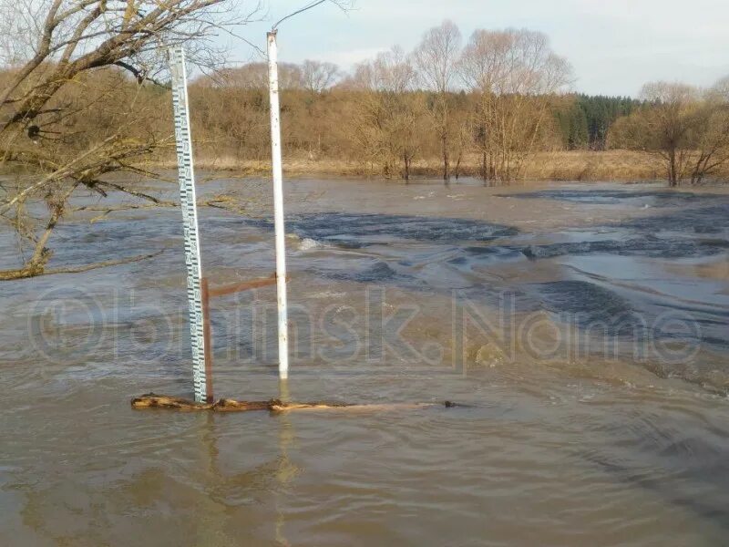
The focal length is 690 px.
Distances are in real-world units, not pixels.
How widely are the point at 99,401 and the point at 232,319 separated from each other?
3.46m

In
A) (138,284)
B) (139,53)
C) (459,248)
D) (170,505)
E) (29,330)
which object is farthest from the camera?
(459,248)

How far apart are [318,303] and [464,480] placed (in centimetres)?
632

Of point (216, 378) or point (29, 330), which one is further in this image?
point (29, 330)

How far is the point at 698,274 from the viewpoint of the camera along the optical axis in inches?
506

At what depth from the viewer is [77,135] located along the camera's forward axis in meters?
6.88

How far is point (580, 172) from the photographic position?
143 ft

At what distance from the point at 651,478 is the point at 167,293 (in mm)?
8855

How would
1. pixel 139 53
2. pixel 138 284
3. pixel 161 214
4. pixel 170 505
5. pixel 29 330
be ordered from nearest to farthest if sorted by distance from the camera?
pixel 170 505 < pixel 139 53 < pixel 29 330 < pixel 138 284 < pixel 161 214

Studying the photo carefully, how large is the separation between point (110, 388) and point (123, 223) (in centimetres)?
1901

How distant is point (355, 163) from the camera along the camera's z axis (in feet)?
167

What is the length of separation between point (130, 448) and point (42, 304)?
21.0 feet

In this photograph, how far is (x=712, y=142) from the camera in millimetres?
35031

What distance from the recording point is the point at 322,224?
23.5m

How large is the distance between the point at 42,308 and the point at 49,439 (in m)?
5.57

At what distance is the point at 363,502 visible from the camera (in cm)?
449

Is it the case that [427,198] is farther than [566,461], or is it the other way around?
[427,198]

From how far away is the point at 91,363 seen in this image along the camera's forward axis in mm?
7742

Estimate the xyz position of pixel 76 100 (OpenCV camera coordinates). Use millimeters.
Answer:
(-2825, -1691, 6734)

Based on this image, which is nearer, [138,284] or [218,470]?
[218,470]

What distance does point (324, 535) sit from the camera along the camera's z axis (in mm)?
4113

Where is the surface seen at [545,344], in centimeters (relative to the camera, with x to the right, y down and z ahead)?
(219, 86, 834)

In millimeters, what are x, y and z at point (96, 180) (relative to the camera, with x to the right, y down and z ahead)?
(-2393, -825, 6133)
